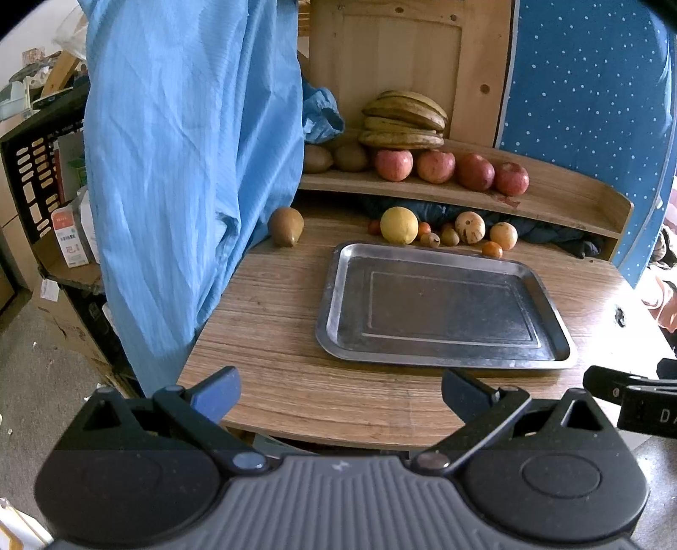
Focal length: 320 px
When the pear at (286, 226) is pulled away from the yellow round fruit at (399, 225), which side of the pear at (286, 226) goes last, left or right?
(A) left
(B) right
(B)
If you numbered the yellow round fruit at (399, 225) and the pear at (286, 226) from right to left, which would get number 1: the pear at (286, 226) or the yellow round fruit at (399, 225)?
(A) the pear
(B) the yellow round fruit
(B)
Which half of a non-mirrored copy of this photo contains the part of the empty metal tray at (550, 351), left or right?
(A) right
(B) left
(A)
